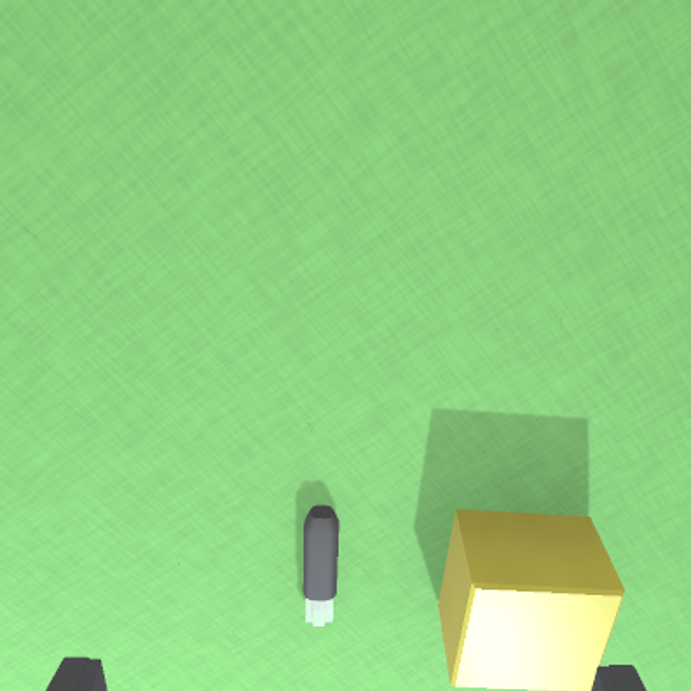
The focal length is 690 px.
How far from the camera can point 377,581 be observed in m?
0.299

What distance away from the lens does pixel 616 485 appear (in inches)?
10.89

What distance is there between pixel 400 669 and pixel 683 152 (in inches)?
9.88

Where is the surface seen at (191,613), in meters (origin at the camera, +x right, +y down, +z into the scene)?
(-0.067, 0.117, 0.307)

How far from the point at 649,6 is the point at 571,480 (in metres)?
0.172

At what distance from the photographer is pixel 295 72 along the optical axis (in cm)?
20.8

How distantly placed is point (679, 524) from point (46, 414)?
0.257m

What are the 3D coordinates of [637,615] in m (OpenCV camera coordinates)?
(0.131, 0.121, 0.308)

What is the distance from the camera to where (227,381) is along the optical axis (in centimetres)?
25.6

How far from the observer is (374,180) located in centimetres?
22.3

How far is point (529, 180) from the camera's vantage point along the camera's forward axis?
22.2 centimetres

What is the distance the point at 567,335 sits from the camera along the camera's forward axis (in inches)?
9.73

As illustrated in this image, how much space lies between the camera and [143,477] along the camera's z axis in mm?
275
